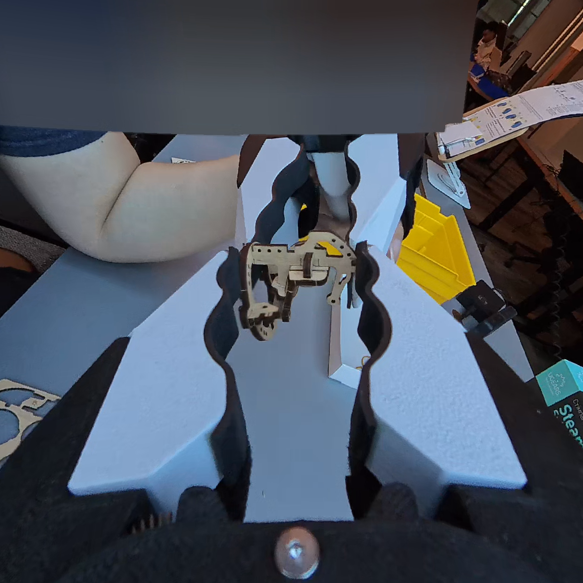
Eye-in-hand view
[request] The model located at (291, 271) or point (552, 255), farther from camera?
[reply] That's point (552, 255).
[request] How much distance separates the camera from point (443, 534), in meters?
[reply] Somewhere near 0.052 meters.
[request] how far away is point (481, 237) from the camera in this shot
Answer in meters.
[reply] I'd say 3.117 meters.
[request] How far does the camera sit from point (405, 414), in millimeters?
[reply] Depth: 73 millimeters.
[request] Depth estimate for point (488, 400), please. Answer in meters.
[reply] 0.075 meters or so.
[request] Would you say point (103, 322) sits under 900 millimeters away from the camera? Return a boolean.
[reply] True
